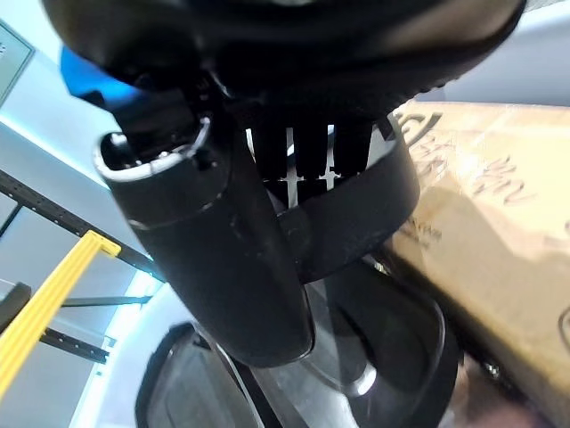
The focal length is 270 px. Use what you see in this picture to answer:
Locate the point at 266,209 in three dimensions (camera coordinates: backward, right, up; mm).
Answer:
(-62, -4, 3)

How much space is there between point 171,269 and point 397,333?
0.107 m

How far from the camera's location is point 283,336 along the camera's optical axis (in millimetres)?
74

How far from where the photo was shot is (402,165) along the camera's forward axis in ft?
0.288

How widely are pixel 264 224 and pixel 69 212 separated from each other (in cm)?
88.0

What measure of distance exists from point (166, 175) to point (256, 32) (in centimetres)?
2.9

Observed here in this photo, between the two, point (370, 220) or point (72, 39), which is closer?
point (72, 39)

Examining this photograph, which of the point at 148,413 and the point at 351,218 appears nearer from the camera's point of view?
the point at 351,218

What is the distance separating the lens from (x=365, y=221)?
0.082 m

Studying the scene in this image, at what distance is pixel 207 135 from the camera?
0.169 feet

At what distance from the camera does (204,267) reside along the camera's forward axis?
0.060m

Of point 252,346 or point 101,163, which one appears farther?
point 252,346

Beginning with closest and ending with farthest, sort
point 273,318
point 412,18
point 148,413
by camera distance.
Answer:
point 412,18 < point 273,318 < point 148,413

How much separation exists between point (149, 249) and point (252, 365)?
0.045 m

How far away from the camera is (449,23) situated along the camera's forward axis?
44 millimetres

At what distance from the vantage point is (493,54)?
0.664ft

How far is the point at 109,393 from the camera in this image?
315 mm

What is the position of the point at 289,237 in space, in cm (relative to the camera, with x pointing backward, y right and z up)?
(-7.6, 0.2, -0.4)

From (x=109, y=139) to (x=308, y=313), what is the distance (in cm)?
6.6

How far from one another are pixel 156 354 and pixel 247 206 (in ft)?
1.268

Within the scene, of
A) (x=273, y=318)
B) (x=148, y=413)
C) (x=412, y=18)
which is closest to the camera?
(x=412, y=18)

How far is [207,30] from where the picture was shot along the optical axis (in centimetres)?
4.3

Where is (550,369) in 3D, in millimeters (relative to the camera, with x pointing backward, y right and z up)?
(-96, 98, -54)
